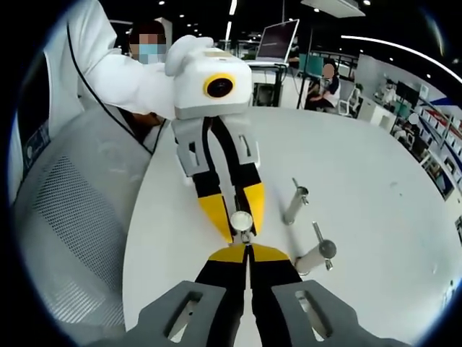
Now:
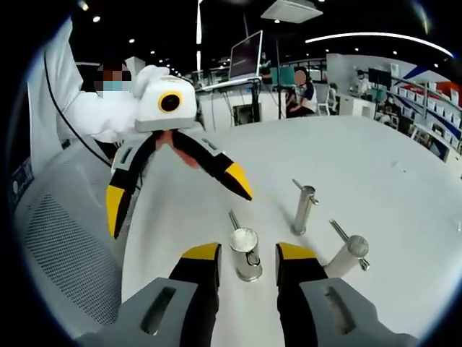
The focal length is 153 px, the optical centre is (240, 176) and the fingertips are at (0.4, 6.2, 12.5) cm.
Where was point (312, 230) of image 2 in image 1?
[298, 224]
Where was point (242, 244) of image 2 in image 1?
[239, 223]
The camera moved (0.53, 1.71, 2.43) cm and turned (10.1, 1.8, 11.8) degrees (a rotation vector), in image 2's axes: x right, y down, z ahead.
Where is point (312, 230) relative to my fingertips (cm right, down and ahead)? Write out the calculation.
In image 1: (298, 224)
Lens distortion: too large to triangulate
Depth ≈ 15.8 cm
Right of the camera ≈ 8.4 cm
Down from the camera ≈ 6.4 cm
Offset = (right, down, depth) − fingertips = (8.4, 6.4, 15.8) − (0.4, 6.2, 12.5) = (8.0, 0.2, 3.3) cm
Between the fingers? no
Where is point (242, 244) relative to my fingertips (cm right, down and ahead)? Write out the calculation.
In image 1: (239, 223)
Lens distortion: too large to triangulate
Depth ≈ 9.0 cm
Right of the camera ≈ 0.1 cm
Down from the camera ≈ 4.3 cm
Offset = (right, down, depth) − fingertips = (0.1, 4.3, 9.0) − (0.4, 6.2, 12.5) = (-0.3, -1.9, -3.5) cm
Between the fingers? no
